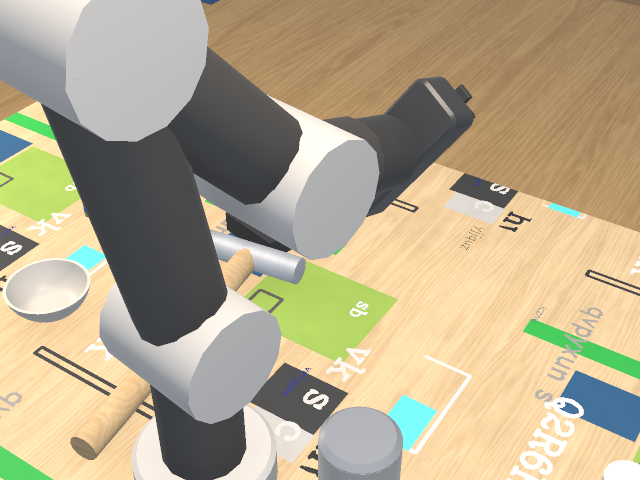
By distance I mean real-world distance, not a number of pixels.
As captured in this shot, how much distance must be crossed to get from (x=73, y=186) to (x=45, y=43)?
0.641 m

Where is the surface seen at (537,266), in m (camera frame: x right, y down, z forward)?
(0.217, 0.026, 0.899)

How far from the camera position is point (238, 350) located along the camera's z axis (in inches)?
22.62

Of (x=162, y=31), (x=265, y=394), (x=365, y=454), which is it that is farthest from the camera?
(x=265, y=394)

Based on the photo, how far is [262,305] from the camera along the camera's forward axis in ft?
2.800

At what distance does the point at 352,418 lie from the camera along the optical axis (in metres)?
0.571

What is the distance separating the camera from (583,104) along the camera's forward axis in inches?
100.96

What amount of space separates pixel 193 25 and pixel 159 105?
4.1cm

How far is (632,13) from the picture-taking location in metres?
3.053

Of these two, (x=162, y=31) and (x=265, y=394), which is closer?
(x=162, y=31)

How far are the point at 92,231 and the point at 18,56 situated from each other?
554 mm

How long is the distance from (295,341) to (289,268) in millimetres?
80

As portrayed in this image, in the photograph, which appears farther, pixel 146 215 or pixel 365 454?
pixel 365 454

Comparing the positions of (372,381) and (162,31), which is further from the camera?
(372,381)

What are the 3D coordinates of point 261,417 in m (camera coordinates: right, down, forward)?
(-0.045, 0.138, 0.701)

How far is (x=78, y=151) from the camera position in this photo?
45.2cm

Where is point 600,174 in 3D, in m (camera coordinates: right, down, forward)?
(0.711, -0.166, 2.283)

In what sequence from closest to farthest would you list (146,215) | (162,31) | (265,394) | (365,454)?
(162,31) < (146,215) < (365,454) < (265,394)

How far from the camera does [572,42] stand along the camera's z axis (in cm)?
287.8

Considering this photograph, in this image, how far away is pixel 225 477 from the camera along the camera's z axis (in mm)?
655

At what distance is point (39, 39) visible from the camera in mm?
390

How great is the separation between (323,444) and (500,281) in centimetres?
37.9

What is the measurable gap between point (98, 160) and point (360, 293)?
17.66 inches
